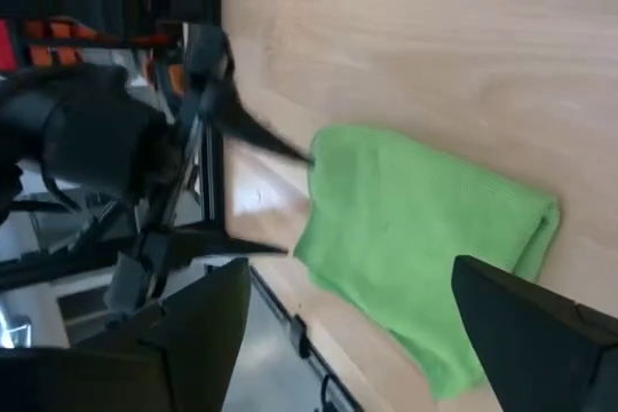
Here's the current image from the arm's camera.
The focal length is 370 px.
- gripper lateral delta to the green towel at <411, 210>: right: 6.1 centimeters
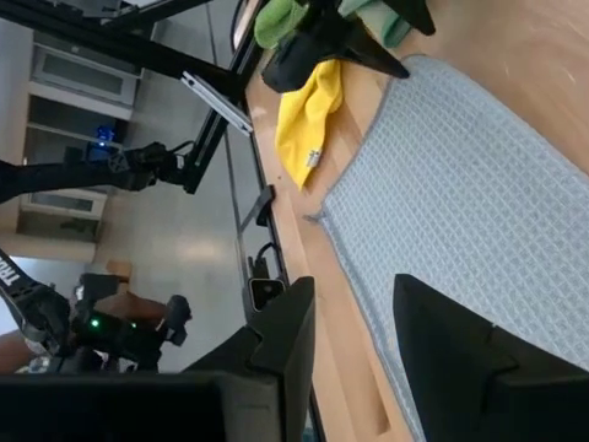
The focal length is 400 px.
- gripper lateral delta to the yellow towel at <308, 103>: left: 1.8 centimeters
